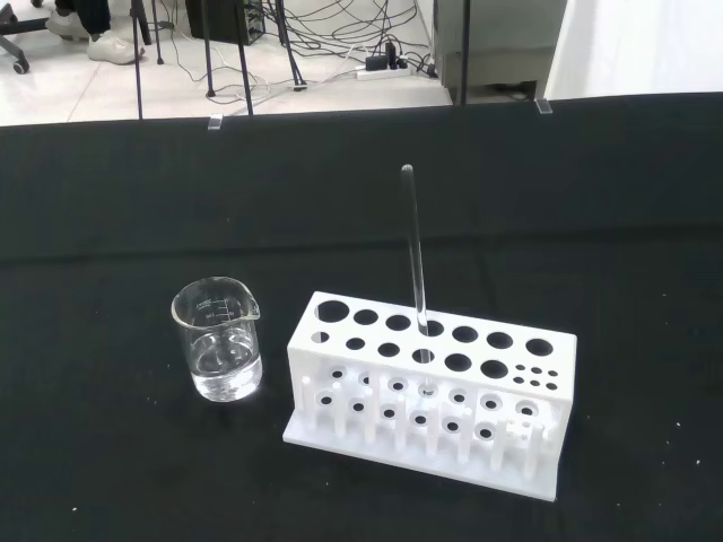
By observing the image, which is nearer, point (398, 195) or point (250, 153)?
point (398, 195)

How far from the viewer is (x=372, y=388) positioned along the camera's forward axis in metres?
0.577

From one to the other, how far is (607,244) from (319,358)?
1.327 ft

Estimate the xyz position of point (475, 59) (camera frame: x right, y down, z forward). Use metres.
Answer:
(0.382, -0.740, 2.404)

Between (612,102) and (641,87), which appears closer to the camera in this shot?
(612,102)

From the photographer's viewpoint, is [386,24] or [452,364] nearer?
[452,364]

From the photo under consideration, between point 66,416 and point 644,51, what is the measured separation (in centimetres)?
145.0

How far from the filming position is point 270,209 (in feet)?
2.847

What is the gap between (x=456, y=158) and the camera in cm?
94.9

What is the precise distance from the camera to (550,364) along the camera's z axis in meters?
0.543

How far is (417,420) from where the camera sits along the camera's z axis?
612 mm

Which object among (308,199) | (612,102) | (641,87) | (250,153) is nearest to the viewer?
(308,199)

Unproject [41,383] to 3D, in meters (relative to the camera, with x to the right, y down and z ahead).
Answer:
(-0.306, 0.106, 0.659)

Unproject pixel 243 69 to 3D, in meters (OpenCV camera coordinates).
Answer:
(-0.434, -0.726, 2.478)

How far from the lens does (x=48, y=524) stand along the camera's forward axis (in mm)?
547

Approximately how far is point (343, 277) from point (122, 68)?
102.40 inches

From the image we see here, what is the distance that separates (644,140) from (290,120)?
0.509 metres

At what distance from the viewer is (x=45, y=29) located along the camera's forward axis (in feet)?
10.891

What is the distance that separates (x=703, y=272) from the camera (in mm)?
755

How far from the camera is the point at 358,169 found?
3.061 ft

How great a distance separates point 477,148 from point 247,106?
1755 mm

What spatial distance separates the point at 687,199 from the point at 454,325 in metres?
0.451

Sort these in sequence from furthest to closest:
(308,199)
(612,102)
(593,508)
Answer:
(612,102)
(308,199)
(593,508)
